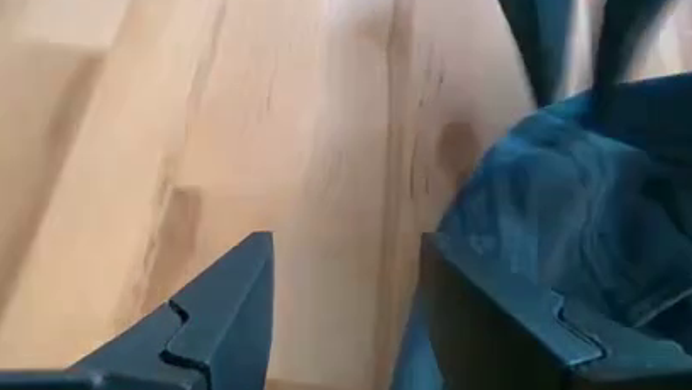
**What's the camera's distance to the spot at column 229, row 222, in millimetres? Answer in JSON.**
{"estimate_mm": 206}

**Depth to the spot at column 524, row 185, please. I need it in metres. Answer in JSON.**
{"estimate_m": 0.207}

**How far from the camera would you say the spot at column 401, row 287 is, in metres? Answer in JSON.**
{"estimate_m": 0.205}

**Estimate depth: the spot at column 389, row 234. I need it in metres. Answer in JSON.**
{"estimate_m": 0.212}

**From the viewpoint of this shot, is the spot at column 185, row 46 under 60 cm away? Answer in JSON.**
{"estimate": true}

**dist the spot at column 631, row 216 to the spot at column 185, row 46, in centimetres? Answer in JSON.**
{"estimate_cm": 19.4}

